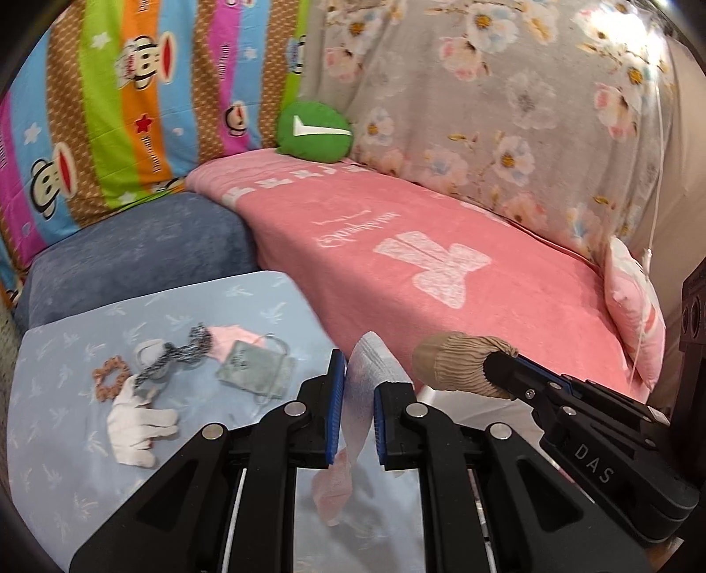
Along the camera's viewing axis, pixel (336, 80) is 951 mm out.
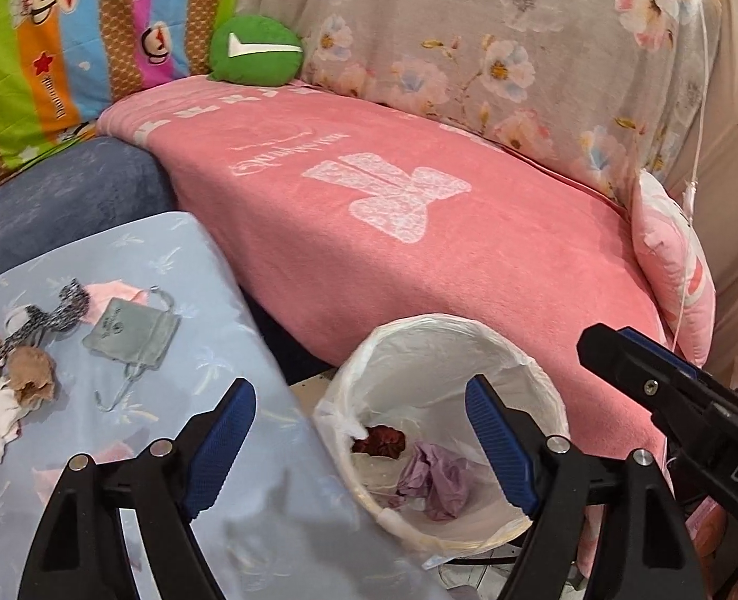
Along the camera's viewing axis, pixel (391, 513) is 206 mm out.
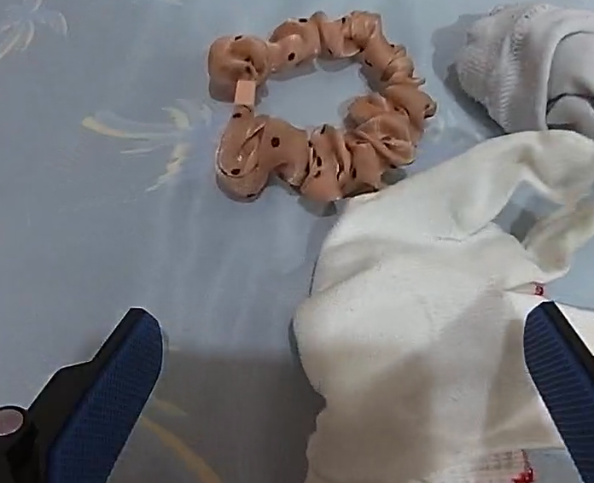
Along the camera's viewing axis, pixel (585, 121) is 132 mm out.
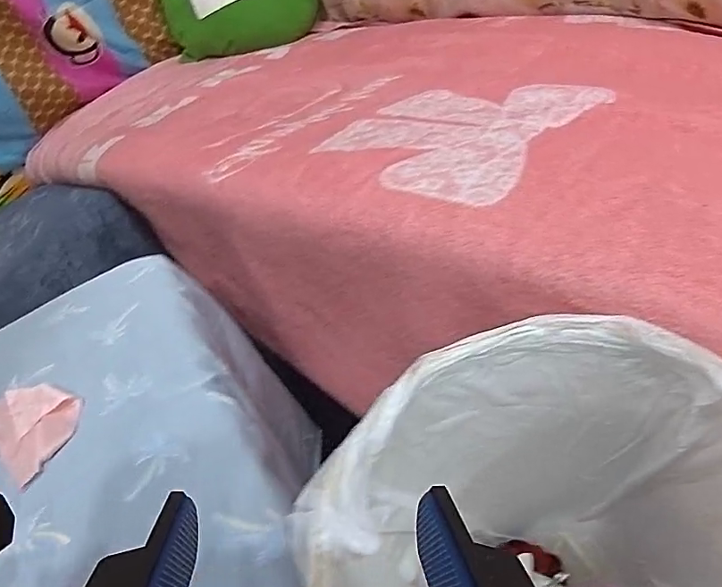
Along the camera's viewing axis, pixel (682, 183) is 350 mm out.
